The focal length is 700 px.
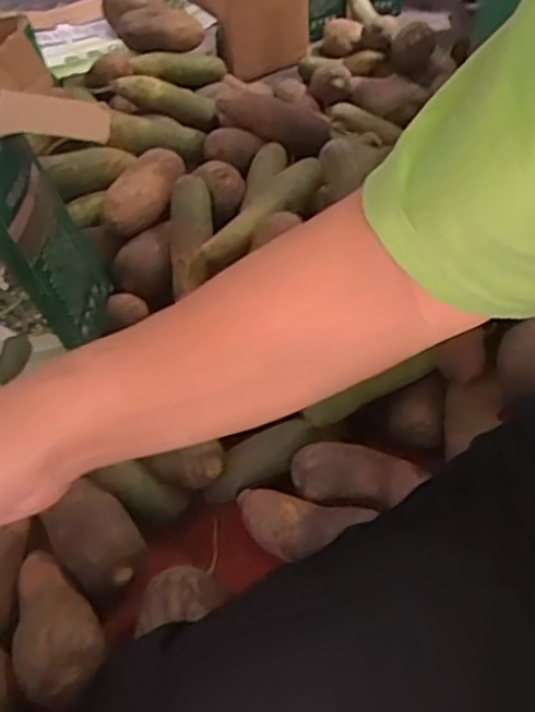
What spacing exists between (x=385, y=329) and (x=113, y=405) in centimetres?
13.3

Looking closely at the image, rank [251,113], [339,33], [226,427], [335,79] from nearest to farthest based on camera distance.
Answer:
[226,427] → [251,113] → [335,79] → [339,33]

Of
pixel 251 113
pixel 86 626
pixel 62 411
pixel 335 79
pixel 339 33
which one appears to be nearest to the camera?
pixel 62 411

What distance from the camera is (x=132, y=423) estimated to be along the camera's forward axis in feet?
0.957

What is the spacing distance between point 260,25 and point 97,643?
1.228 metres

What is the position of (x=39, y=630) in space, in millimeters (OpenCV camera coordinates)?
(-197, 238, 607)

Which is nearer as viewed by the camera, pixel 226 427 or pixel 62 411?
pixel 62 411

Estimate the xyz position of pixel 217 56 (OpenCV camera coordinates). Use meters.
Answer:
(-0.096, -0.579, 1.342)

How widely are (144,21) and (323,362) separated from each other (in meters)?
1.127

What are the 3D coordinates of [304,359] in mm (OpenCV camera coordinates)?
(16, 1, 319)

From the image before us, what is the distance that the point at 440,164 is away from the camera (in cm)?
28.8

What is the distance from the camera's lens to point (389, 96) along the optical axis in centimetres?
129.0

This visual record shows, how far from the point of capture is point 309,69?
1.388 m

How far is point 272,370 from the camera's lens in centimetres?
31.3

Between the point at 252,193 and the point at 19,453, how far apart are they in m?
0.662

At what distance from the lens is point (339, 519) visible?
2.299 feet

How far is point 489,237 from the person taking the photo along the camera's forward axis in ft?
0.904

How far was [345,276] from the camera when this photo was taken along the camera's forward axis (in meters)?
0.319

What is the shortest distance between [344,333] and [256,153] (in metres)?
0.742

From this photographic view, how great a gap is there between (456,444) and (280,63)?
1.058m

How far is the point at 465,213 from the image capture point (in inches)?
10.84

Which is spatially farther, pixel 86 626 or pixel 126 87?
pixel 126 87

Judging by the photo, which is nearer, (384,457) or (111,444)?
(111,444)
